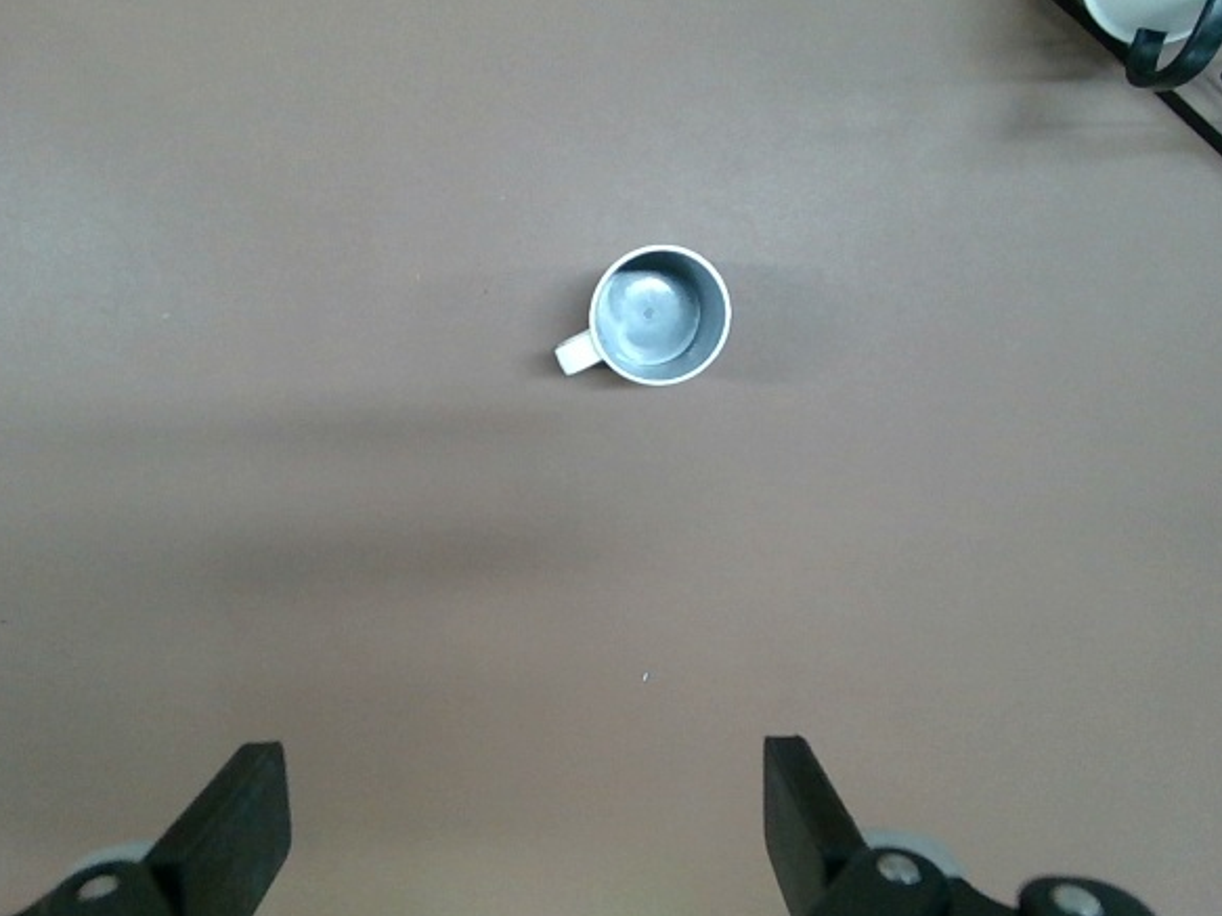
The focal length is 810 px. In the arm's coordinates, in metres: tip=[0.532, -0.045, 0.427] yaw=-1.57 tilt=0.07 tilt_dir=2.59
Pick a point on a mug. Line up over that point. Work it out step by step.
Mug: pixel (657, 315)
Where the gripper would land: (582, 433)
Gap right in the picture ≈ 0.054 m
Gap up in the picture ≈ 0.085 m
Picture right, in the arm's axes = (cos(yaw), sin(yaw)) = (cos(-1.57), sin(-1.57)) = (0.001, -1.000)
Picture up, in the arm's axes = (-sin(yaw), cos(yaw)) = (1.000, 0.001)
Move = gap right × picture right + gap up × picture up = 0.054 × (0.001, -1.000) + 0.085 × (1.000, 0.001) = (0.085, -0.054) m
Goal = tip + move = (0.532, -0.045) + (0.085, -0.054) = (0.617, -0.099) m
Distance to move = √(0.085² + (-0.054)²) = 0.101 m
Lined up before the move (within 0.02 m)? 0.101 ≥ 0.02, so no
